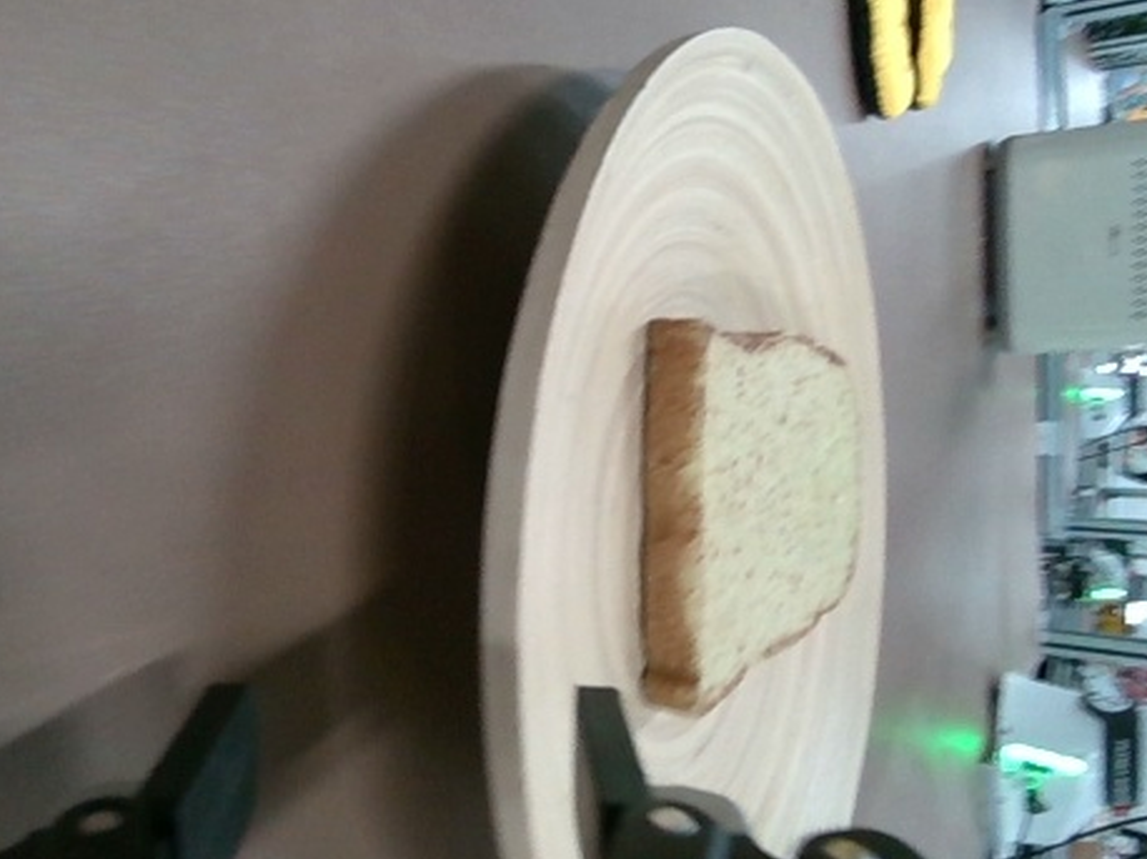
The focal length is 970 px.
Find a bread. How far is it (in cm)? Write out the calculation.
Position in the image: (752, 421)
Edge pixels: (748, 668), (754, 333)
Size in pixels = √((754 − 748)² + (668 − 333)²) = 335 px
Actual size ≈ 10.9 cm
Depth = focal length × actual size ÷ size in pixels = 970 × 10.9 ÷ 335 = 31.6 cm
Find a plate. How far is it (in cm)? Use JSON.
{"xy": [702, 201], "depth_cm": 29.9}
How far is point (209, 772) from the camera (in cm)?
13.6
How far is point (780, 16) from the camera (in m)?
0.454
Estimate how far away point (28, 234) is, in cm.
14.7
